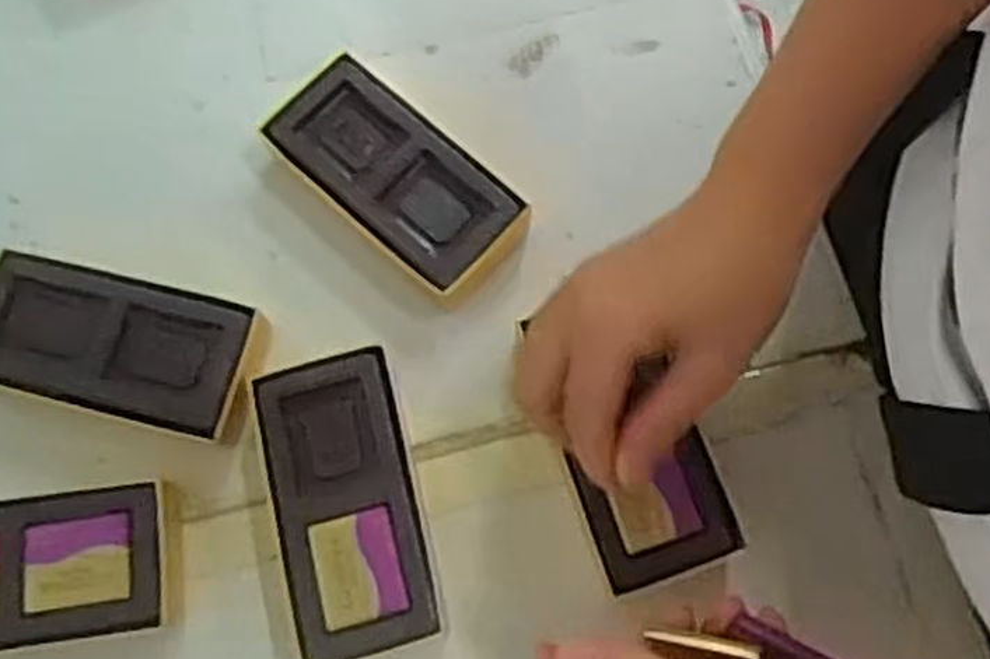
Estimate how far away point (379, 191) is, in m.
0.451
